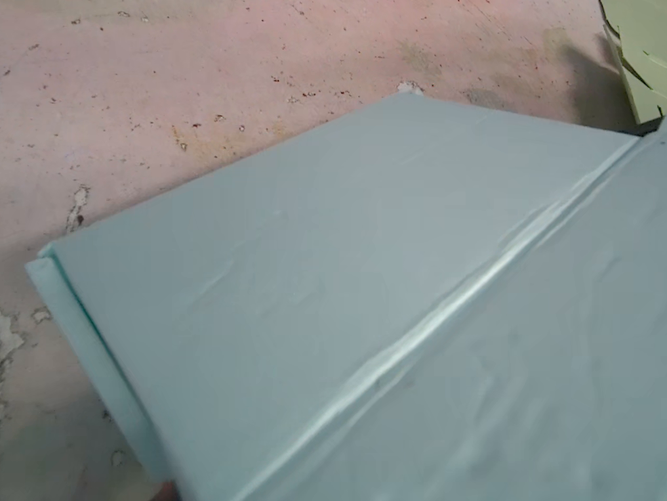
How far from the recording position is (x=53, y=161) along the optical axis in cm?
18.9

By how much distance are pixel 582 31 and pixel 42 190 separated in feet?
1.30

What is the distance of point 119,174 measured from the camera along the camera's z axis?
0.633ft

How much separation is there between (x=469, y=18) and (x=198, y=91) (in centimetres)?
20.9

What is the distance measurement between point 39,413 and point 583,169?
0.593 feet

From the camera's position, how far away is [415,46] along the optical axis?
28.1cm

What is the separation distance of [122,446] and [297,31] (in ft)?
0.69

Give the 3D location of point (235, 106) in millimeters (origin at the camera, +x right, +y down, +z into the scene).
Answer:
(-46, -66, 223)

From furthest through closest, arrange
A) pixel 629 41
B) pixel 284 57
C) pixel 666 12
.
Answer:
pixel 666 12
pixel 629 41
pixel 284 57

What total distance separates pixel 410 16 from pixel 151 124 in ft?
0.61

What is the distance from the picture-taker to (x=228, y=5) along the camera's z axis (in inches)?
9.95

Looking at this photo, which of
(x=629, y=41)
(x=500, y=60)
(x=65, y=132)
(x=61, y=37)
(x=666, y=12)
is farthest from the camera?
(x=666, y=12)

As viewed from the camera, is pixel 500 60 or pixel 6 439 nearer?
pixel 6 439

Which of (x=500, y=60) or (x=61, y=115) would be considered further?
(x=500, y=60)

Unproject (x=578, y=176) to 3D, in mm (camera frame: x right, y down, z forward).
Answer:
(72, -20, 120)

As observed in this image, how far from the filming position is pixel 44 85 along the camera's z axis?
0.666ft

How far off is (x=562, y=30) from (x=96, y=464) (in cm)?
40.3

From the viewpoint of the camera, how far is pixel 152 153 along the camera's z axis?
0.658 ft

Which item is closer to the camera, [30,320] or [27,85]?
[30,320]

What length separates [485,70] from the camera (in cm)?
29.0

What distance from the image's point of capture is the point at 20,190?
0.18 meters

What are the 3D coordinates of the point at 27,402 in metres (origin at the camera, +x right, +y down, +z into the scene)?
(-0.094, 0.044, 0.152)

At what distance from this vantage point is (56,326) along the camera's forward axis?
0.16m
